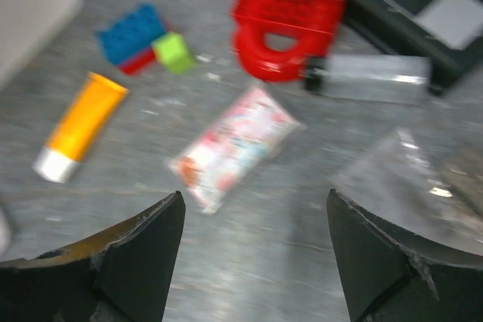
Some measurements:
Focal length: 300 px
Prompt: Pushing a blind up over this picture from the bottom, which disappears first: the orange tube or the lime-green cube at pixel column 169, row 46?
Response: The orange tube.

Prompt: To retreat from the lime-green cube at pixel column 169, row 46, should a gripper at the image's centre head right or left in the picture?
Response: Right.

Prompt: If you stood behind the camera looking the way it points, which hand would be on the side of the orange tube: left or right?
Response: Left.

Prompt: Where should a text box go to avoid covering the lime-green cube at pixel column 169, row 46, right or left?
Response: Right.

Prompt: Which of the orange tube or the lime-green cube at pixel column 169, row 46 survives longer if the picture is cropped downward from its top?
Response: The orange tube.

